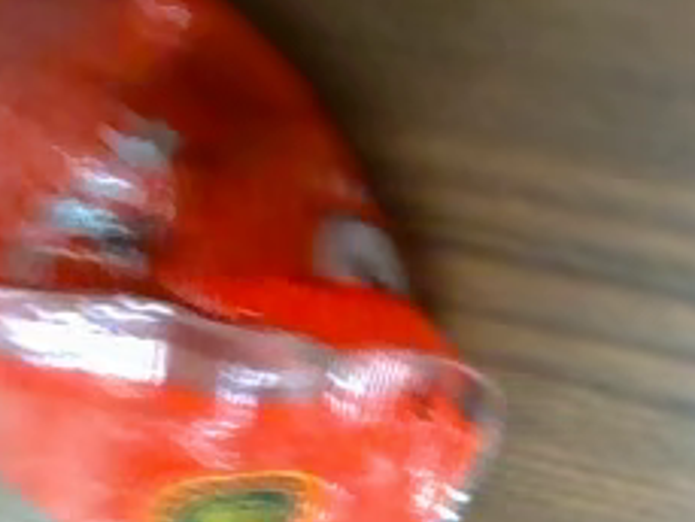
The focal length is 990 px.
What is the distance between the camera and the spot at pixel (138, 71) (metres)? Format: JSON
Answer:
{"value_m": 0.120}
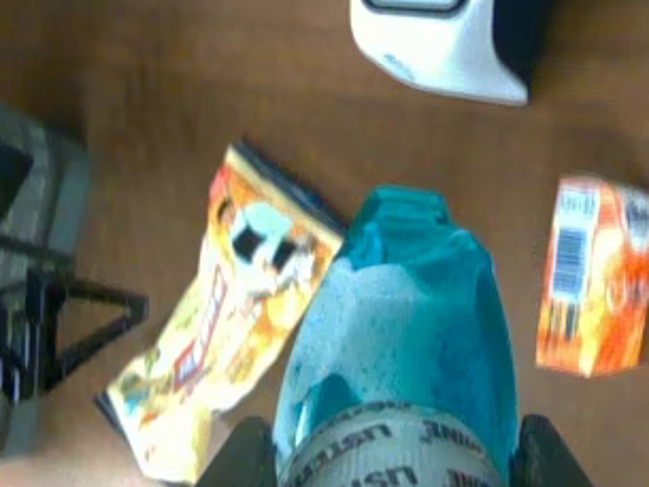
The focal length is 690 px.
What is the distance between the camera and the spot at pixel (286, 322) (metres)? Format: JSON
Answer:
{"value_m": 0.428}
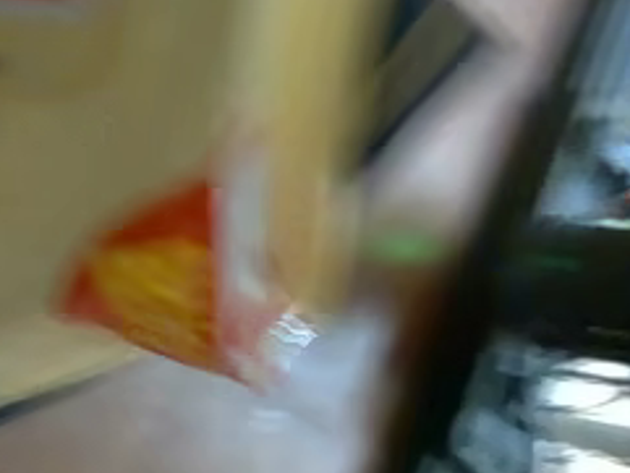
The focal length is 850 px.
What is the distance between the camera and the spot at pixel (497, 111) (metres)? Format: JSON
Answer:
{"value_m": 0.428}
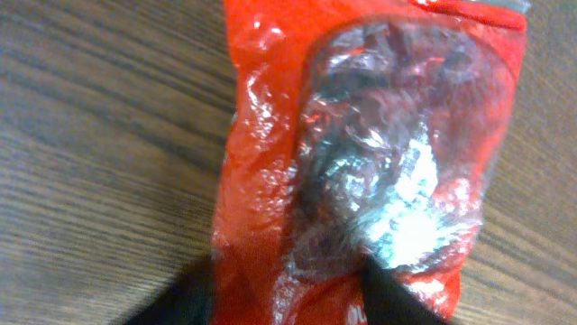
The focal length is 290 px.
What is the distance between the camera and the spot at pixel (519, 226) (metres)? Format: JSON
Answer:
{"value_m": 0.151}
